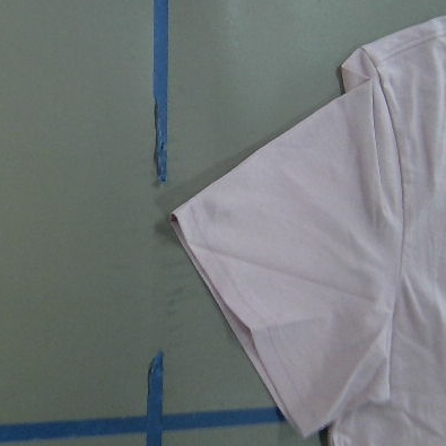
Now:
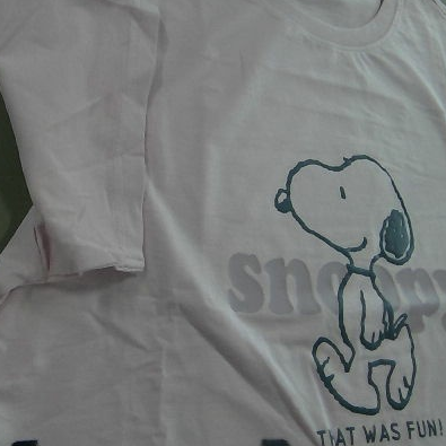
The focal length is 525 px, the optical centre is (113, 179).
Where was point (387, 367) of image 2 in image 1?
out of view
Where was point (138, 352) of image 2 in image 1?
[439, 434]
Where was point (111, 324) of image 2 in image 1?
[420, 415]
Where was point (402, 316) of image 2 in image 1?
out of view
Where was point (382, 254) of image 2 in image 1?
out of view
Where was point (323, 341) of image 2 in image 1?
out of view
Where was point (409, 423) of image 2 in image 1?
out of view
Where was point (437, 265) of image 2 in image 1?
out of view
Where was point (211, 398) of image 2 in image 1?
out of view
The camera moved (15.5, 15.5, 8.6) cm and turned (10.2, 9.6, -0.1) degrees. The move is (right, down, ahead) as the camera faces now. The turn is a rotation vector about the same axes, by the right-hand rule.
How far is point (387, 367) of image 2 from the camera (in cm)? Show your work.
Match in image 1: out of view, so can't triangulate
Depth by eye ≈ 34.0 cm
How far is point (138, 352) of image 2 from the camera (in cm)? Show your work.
Match in image 1: (439, 434)
Lens distortion: small
Without the rotation = (439, 434) rotated by (-10.2, -9.6, 0.1) degrees = (354, 532)
Disparity in x = 354 - 138 = 216 px
Pixels from centre = 354 - 113 = 241 px
Depth = (focal length × move right - pixels from centre × move ahead) / disparity = (525 × 15.5 - 241 × 8.6) / 216 = (8137.5 - 2072.6) / 216 = 6064.9 / 216 = 28.1 cm
